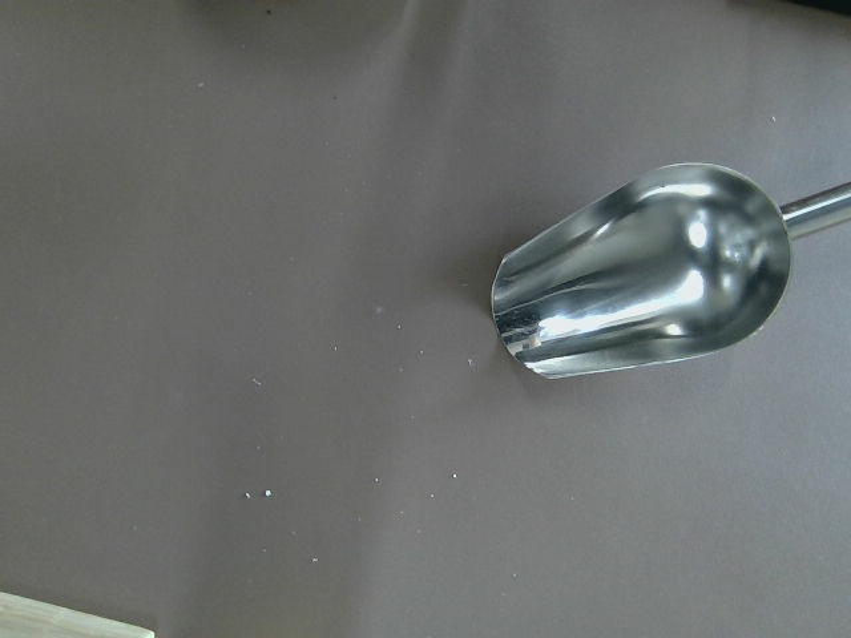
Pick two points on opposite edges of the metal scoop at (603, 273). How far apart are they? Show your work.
Actual size ~ 15.6 cm
Opposite edges: (492, 291), (790, 245)
Apparent size = sqrt((790 - 492)**2 + (291 - 245)**2) = 302 px
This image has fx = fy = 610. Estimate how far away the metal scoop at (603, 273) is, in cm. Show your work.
Distance = focal length * actual size / apparent size = 610 * 15.6 / 302 = 31.5 cm
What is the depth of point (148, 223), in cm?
34.8
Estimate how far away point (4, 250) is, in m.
0.346
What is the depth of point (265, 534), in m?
0.334
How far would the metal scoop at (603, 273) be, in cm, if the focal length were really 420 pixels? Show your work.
Distance = focal length * actual size / apparent size = 420 * 15.6 / 302 = 21.7 cm
